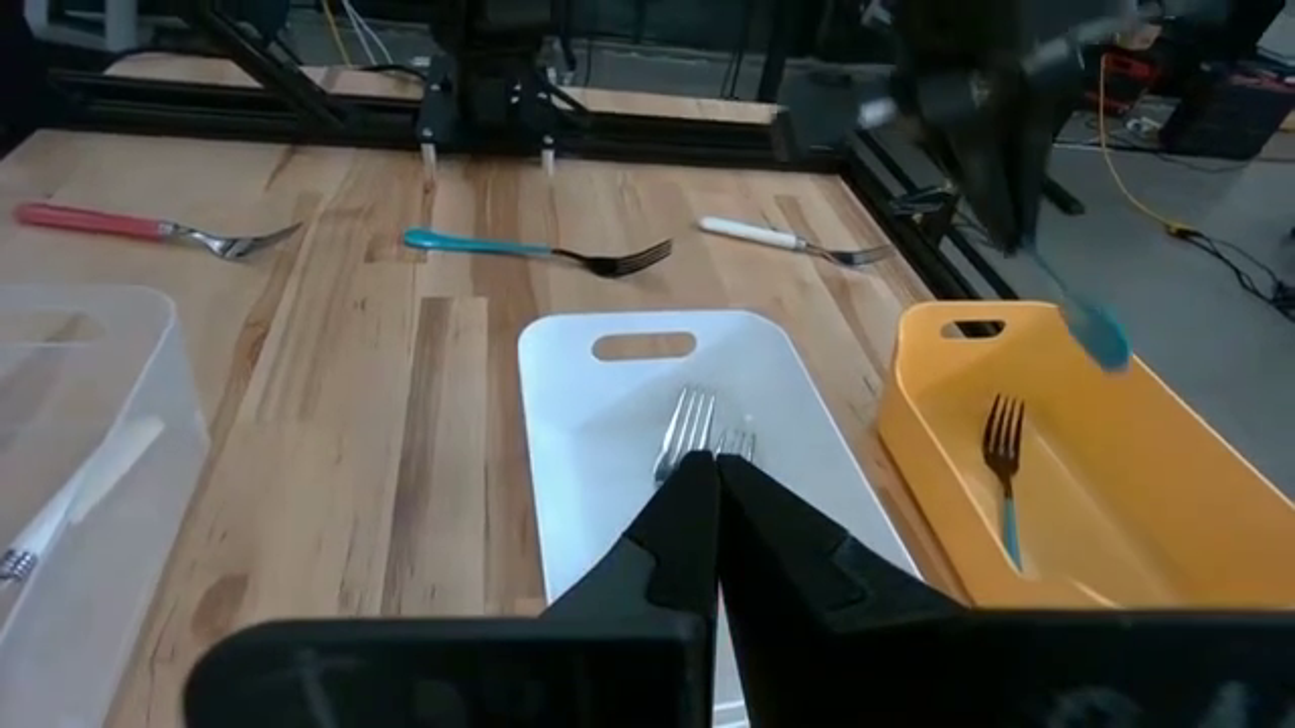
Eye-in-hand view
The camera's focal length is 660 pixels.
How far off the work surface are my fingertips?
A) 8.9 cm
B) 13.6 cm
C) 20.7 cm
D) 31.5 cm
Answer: C
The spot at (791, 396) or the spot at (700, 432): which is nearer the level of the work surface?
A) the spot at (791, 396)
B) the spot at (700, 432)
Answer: B
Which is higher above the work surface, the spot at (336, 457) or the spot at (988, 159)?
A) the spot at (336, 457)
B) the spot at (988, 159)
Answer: B
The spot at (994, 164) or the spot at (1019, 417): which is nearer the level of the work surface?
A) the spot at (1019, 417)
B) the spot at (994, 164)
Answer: A
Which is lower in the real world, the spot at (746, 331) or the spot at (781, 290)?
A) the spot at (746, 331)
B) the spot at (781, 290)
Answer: B
